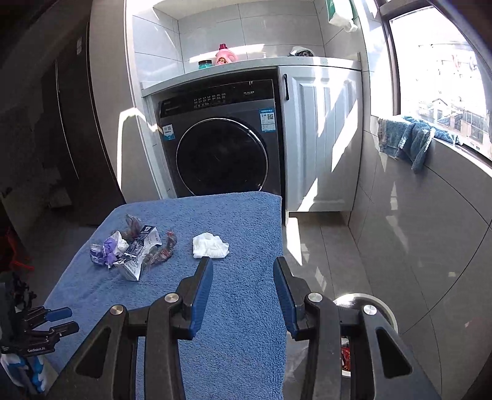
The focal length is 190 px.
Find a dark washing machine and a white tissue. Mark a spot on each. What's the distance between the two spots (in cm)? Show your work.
Dark washing machine: pixel (219, 136), depth: about 83.2 cm
White tissue: pixel (207, 245), depth: about 38.2 cm
Offset across the image: about 42.7 cm
Depth offset = 83.2 - 38.2 = 45.0 cm
Total distance = sqrt(offset across the image^2 + depth offset^2) = sqrt(42.7^2 + 45.0^2) = 62.0 cm
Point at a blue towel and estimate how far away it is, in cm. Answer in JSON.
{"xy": [234, 357], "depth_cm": 20.2}
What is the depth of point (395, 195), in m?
0.527
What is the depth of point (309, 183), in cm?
95.3
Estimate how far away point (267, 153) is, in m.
0.865
